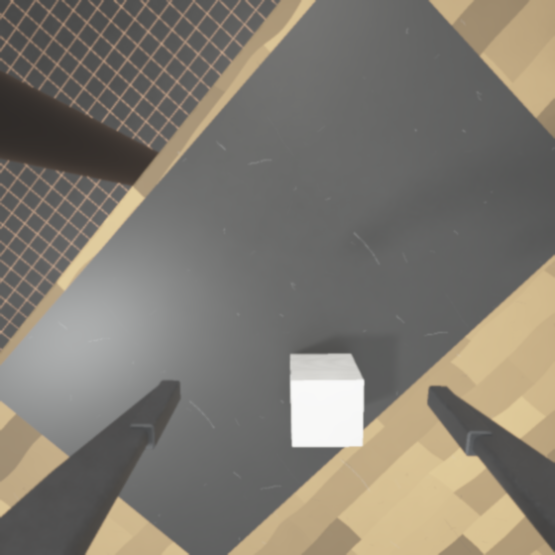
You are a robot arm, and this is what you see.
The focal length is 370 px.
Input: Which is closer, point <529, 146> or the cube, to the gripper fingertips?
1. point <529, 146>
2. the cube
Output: 2
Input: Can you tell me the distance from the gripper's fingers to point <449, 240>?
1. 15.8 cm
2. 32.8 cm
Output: 1
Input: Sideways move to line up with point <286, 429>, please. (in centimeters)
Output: 0.4 cm to the left
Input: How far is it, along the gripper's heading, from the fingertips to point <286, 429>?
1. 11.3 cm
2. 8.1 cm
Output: 1
